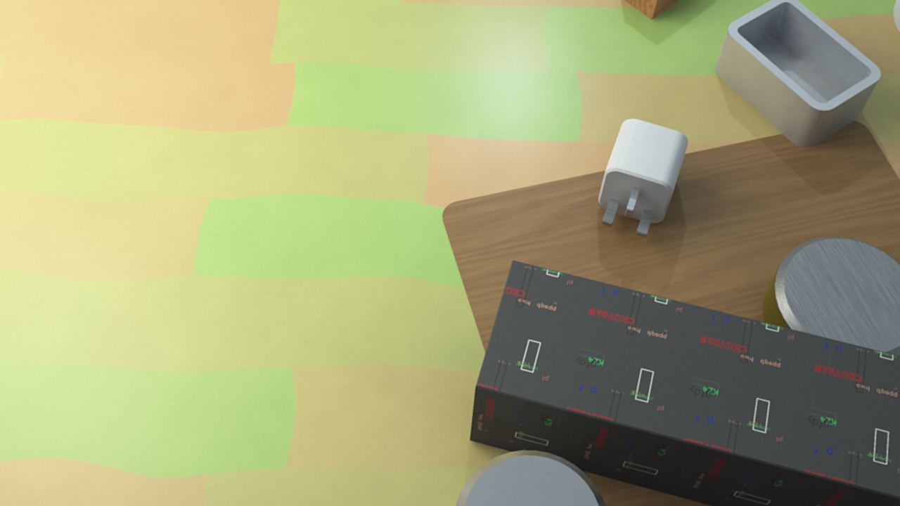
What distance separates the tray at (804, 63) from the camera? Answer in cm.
About 74.7 cm.
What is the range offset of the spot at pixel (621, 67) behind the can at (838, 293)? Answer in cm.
About 13.7 cm.
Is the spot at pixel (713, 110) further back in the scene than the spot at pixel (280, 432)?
Yep.
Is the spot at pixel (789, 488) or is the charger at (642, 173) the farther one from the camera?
The charger at (642, 173).
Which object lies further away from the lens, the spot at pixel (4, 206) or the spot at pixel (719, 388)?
The spot at pixel (4, 206).
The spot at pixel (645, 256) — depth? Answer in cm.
About 66.0 cm.
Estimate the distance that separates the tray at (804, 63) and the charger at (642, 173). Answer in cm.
About 19.1 cm.
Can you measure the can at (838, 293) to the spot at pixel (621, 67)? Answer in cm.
About 23.0 cm.
